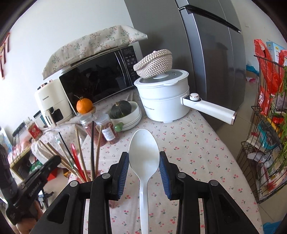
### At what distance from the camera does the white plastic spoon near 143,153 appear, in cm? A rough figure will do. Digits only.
13

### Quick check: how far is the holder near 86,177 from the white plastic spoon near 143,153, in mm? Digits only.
172

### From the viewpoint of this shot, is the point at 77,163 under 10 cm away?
No

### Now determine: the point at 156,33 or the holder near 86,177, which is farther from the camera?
point at 156,33

